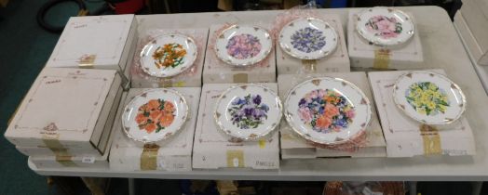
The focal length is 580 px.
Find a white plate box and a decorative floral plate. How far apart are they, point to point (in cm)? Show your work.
White plate box: pixel (67, 110), depth ~ 166.6 cm
Decorative floral plate: pixel (327, 110), depth ~ 168.5 cm
Offset in the image plane ~ 75.2 cm
Depth offset = 168.5 - 166.6 = 1.9 cm
Total distance = sqrt(offset in the image plane**2 + depth offset**2) = sqrt(75.2**2 + 1.9**2) = 75.2 cm
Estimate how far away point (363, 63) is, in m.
1.81
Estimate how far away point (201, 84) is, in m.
1.81
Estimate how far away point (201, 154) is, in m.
1.63
